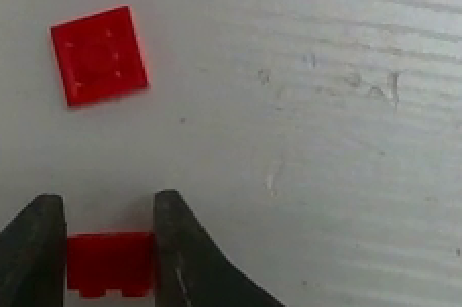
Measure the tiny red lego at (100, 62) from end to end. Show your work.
Real span ≈ 1.6 cm
Edge pixels: (89, 17), (109, 98)
Apparent span = √((109 − 89)² + (98 − 17)²) = 83 px
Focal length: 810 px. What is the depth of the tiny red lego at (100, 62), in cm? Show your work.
Distance = focal length × real span ÷ apparent span = 810 × 1.6 ÷ 83 = 15.6 cm
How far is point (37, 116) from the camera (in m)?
0.159
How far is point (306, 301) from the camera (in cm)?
14.8
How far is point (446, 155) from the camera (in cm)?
14.6
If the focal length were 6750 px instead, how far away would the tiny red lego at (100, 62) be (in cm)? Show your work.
Distance = focal length × real span ÷ apparent span = 6750 × 1.6 ÷ 83 = 130.1 cm
